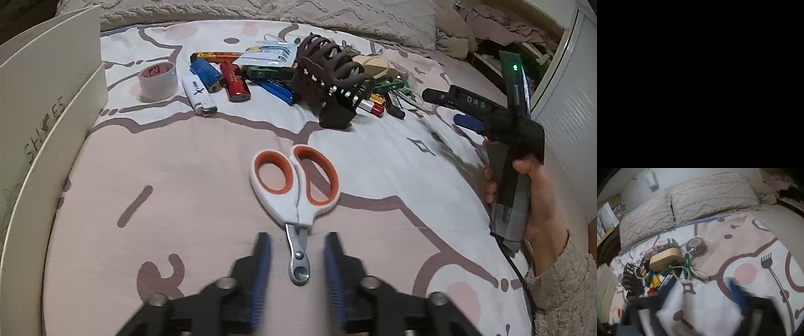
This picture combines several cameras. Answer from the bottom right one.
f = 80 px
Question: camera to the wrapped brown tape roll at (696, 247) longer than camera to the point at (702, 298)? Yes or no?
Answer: Yes.

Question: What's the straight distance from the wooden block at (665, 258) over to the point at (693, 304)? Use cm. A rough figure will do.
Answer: 11 centimeters.

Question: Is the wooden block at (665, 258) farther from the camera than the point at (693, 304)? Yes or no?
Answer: Yes.

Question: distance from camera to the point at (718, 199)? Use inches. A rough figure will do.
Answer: 16 inches.

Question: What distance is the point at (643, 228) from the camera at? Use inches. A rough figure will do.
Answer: 18 inches.

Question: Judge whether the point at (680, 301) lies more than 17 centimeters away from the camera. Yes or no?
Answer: No.

